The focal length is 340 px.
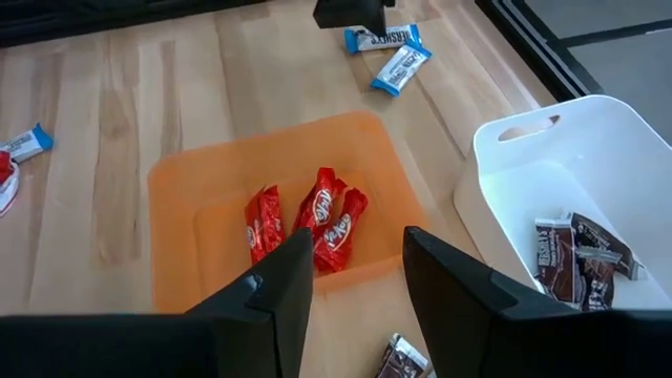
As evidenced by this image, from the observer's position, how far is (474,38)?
427 mm

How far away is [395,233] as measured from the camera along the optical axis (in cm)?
29.2

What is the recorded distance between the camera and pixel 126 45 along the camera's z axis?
16.67 inches

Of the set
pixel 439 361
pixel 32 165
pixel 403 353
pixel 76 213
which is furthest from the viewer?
pixel 32 165

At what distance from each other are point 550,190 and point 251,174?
275mm

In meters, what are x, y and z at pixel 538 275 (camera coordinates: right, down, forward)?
(0.159, 0.070, 0.265)

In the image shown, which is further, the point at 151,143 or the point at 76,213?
the point at 151,143

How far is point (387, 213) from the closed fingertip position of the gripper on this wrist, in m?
0.194

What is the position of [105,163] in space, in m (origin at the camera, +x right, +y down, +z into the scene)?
(-0.227, -0.023, 0.336)

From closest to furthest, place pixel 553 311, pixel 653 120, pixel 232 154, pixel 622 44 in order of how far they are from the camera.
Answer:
pixel 553 311
pixel 232 154
pixel 653 120
pixel 622 44

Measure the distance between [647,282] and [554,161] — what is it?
12.2 cm

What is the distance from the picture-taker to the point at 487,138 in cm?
26.9

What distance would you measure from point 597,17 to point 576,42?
24.5 centimetres

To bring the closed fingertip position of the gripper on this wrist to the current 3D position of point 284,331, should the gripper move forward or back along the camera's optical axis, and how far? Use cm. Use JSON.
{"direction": "back", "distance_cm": 4.7}

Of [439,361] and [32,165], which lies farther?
[32,165]

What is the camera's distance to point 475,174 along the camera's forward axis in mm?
254

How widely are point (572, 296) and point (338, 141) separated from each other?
0.218 m

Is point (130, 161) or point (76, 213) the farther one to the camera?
point (130, 161)

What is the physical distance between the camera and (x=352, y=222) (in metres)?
0.281

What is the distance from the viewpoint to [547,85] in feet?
1.255

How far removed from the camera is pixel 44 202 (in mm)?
314

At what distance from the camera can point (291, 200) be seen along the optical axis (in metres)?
0.312

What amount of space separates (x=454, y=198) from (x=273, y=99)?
0.712 ft

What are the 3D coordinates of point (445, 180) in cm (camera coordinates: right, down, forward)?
(10.6, -0.6, 32.5)

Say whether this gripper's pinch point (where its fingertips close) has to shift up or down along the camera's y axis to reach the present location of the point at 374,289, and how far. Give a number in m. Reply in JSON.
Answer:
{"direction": "down", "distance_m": 0.064}

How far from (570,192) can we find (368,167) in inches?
7.44

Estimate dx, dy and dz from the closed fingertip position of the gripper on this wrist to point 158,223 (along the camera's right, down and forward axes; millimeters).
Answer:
(-135, 7, 130)
